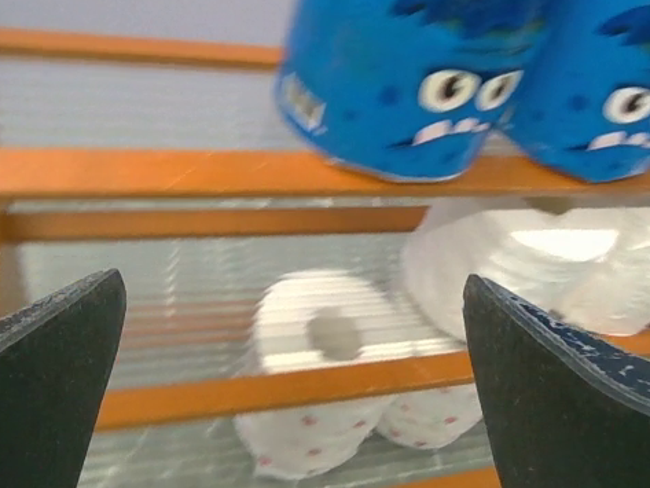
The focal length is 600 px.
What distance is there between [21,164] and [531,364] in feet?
0.651

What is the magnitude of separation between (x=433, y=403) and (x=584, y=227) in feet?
0.543

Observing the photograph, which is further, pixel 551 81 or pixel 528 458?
pixel 551 81

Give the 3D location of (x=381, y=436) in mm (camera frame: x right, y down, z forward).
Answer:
(47, 162, 508)

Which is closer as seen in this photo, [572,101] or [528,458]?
[528,458]

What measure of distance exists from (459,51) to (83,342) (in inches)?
6.38

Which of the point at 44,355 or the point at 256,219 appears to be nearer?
the point at 44,355

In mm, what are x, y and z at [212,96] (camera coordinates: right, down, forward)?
(-57, -74, 296)

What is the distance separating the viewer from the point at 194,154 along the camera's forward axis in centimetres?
24.7

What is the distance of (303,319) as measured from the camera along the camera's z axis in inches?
15.82

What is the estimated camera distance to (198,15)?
21.96 inches

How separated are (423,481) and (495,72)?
0.351 m

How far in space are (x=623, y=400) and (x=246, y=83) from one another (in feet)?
0.866

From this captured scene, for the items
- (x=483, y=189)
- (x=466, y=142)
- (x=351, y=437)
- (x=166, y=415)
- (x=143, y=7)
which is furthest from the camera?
(x=143, y=7)

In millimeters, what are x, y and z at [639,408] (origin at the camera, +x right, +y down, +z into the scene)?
(38, 20, 72)

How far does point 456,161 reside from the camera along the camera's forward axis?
0.263 metres

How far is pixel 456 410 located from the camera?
1.413 ft

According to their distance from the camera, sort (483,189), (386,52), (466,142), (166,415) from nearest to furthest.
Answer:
(386,52), (466,142), (483,189), (166,415)

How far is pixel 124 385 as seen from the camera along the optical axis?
1.569 ft

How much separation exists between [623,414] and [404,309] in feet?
1.140

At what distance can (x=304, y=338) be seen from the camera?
1.291 feet

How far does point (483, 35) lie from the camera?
20.9cm

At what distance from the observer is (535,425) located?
4.07 inches
